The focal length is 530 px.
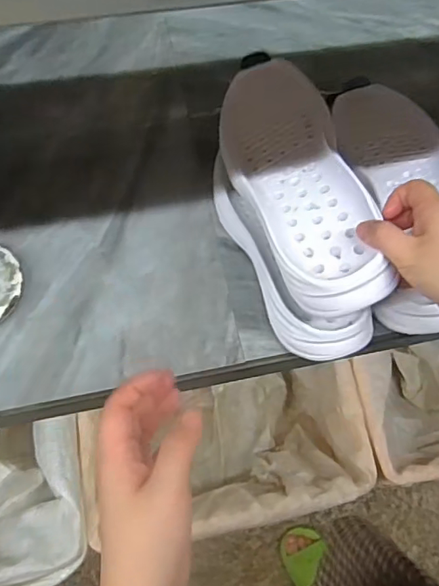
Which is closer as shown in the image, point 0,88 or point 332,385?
point 0,88

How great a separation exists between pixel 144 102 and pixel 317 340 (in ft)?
1.30

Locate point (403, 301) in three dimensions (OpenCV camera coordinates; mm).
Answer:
(166, 8, 463)

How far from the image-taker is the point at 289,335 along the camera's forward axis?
0.48 meters

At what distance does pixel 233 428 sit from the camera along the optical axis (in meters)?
1.14

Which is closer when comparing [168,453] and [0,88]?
[168,453]

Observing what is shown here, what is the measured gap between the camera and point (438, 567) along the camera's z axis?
4.077ft

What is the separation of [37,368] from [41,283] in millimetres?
89

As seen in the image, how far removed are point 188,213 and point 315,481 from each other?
1.811 ft

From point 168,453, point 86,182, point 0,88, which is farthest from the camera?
point 0,88

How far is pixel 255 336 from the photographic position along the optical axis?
1.651ft

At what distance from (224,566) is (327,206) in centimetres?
105.3

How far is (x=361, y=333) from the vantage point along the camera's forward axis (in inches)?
18.55

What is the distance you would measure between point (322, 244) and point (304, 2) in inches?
20.22

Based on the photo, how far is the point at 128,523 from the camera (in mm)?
302

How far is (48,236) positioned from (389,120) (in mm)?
392

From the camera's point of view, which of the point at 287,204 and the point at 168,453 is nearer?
the point at 168,453

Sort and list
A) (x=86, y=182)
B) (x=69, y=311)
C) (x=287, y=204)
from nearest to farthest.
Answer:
1. (x=287, y=204)
2. (x=69, y=311)
3. (x=86, y=182)

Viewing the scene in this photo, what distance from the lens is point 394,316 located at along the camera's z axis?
47.8cm

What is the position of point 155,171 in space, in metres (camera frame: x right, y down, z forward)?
(-0.073, -0.140, 0.608)

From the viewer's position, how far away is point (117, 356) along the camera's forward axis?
0.50m

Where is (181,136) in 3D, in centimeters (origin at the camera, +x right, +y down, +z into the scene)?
(-4.5, -19.0, 63.5)

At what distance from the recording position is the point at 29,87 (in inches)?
26.47
